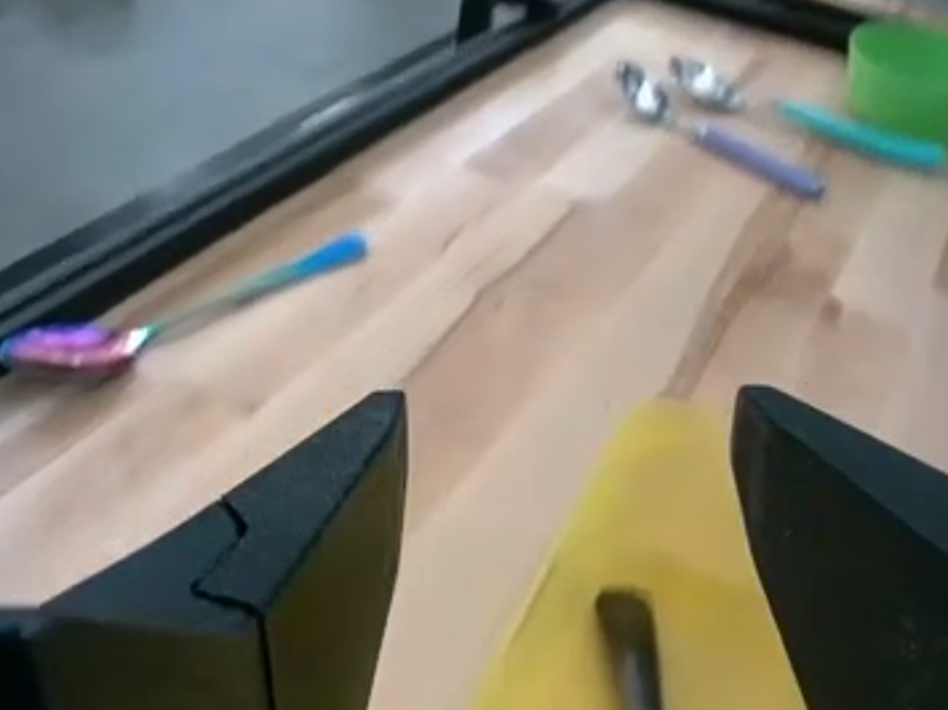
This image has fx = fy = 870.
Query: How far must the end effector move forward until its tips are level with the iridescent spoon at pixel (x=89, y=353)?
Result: 9.0 inches
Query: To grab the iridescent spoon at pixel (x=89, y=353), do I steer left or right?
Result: left
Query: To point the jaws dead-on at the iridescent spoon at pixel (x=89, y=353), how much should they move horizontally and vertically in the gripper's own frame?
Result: 7.1 inches to the left; 3.9 inches down
